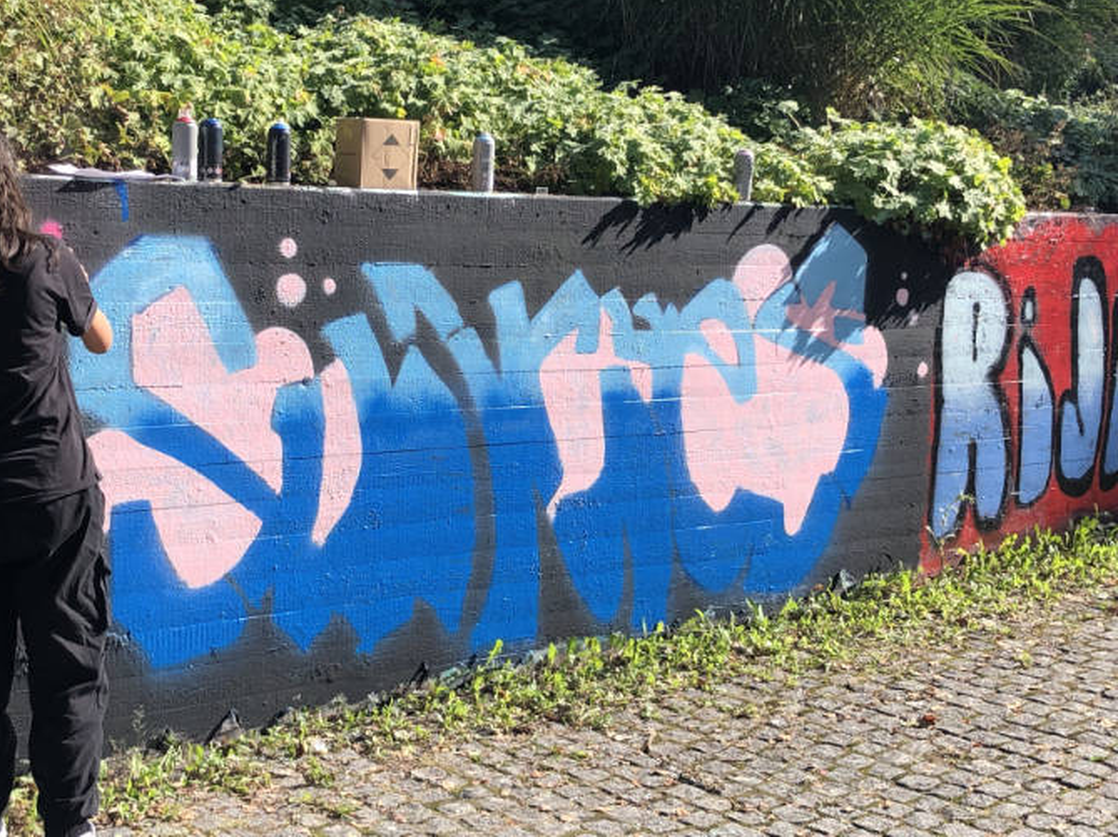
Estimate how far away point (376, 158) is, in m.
4.984
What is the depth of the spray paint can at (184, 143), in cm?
455.1
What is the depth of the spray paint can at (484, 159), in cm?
530.5
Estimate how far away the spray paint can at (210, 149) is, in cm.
467.6
